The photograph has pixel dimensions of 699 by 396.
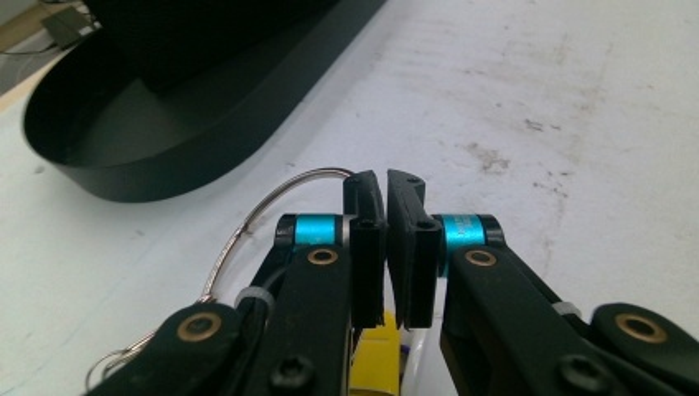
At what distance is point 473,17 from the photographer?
231mm

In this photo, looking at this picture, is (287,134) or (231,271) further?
(287,134)

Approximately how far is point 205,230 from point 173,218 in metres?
0.021

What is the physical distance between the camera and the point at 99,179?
0.172 m

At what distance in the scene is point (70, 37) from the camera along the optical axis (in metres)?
1.709

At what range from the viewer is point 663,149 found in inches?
6.06

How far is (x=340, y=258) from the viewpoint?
2.85 inches

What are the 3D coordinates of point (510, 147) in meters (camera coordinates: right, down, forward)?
(0.076, -0.024, 0.168)

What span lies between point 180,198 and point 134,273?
4.2 cm

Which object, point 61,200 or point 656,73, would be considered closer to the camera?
point 656,73

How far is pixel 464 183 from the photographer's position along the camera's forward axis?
162 mm

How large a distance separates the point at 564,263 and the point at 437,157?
7.0 cm

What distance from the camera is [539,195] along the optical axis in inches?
5.98

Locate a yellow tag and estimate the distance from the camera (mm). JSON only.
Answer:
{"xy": [379, 355], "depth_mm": 98}

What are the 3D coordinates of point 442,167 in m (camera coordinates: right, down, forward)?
(0.044, -0.014, 0.169)

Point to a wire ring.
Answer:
[248, 223]

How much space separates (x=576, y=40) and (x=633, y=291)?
14.7 cm

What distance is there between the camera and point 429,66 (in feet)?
0.691

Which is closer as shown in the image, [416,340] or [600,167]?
[416,340]
